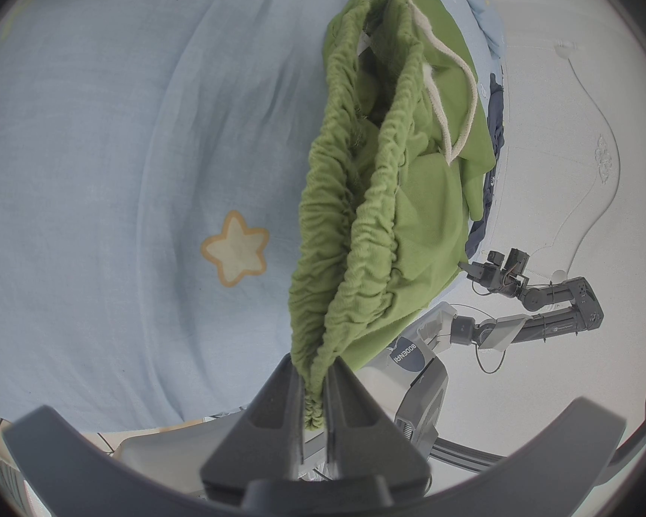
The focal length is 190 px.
Range to the spot at <266, 262>? Give it in inches. -> 4.4 inches
How far would I have to move to get from the spot at <416, 409> to the spot at <166, 303> in a straight line? Give it in inches. -> 12.4 inches
I'd like to know which is nearer the camera: the spot at <416, 409> or the spot at <270, 215>. -> the spot at <270, 215>
Roughly how far is the spot at <446, 339> from the spot at <270, 215> in the actual scene? Give it in inches. -> 23.4 inches
Is the spot at <220, 228> or the spot at <430, 378> the nearer one? -> the spot at <220, 228>
From the camera, how far is the spot at <446, 339>? Give it in inches. -> 18.8 inches
What's the z-distance of the spot at <166, 303> from the camera? Give it in inches. -> 3.0 inches
How far are the spot at <266, 262> and the spot at <220, 228> from each other? Give it in inches. -> 1.3 inches
